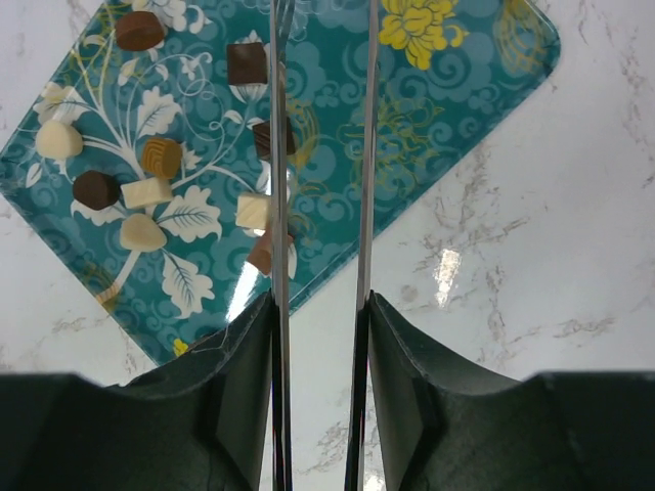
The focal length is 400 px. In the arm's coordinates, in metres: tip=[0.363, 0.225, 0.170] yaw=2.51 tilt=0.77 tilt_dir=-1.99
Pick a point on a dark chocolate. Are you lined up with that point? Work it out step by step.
Dark chocolate: pixel (96, 189)
Going straight down, the gripper lands at: (363, 250)
Gap right in the image ≈ -0.206 m
Gap up in the image ≈ 0.048 m
Image right, in the arm's axes = (cos(yaw), sin(yaw)) = (cos(2.51), sin(2.51)) = (-0.807, 0.590)
Image up, in the arm's axes = (-sin(yaw), cos(yaw)) = (-0.590, -0.807)
Move = gap right × image right + gap up × image up = -0.206 × (-0.807, 0.590) + 0.048 × (-0.590, -0.807) = (0.138, -0.160) m
Target = tip + move = (0.363, 0.225) + (0.138, -0.160) = (0.501, 0.065) m
Length of the move = √(0.138² + (-0.160)²) = 0.211 m
Lined up (within 0.02 m)? 0.211 ≥ 0.02, so no
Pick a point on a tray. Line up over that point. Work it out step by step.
Tray: pixel (461, 61)
Going straight down, the gripper lands at: (363, 250)
Gap right in the image ≈ 0.065 m
Gap up in the image ≈ 0.129 m
Image right, in the arm's axes = (cos(yaw), sin(yaw)) = (cos(2.51), sin(2.51)) = (-0.807, 0.590)
Image up, in the arm's axes = (-sin(yaw), cos(yaw)) = (-0.590, -0.807)
Move = gap right × image right + gap up × image up = 0.065 × (-0.807, 0.590) + 0.129 × (-0.590, -0.807) = (-0.129, -0.066) m
Target = tip + move = (0.363, 0.225) + (-0.129, -0.066) = (0.234, 0.159) m
Length of the move = √((-0.129)² + (-0.066)²) = 0.145 m
Lined up to begin with (within 0.02 m)? 0.145 ≥ 0.02, so no
